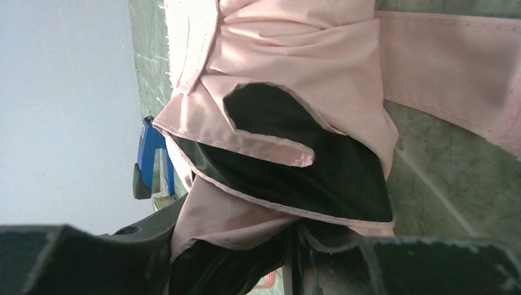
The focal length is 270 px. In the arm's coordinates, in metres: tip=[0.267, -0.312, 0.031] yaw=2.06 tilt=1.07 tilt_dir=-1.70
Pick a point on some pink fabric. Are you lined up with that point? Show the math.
Pink fabric: at (451, 55)
Going straight down, the gripper lands at: (287, 169)
Error right in the picture ≈ 0.076 m
Error up in the picture ≈ 0.068 m
Picture right, in the arm's axes = (cos(yaw), sin(yaw)) = (cos(2.06), sin(2.06)) = (-0.470, 0.883)
Picture up, in the arm's axes = (-sin(yaw), cos(yaw)) = (-0.883, -0.470)
Move = error right × picture right + error up × picture up = 0.076 × (-0.470, 0.883) + 0.068 × (-0.883, -0.470) = (-0.096, 0.035) m
Goal = tip + move = (0.267, -0.312) + (-0.096, 0.035) = (0.171, -0.277) m
Length of the move = √((-0.096)² + 0.035²) = 0.102 m
Lined up (within 0.02 m)? 0.102 ≥ 0.02, so no
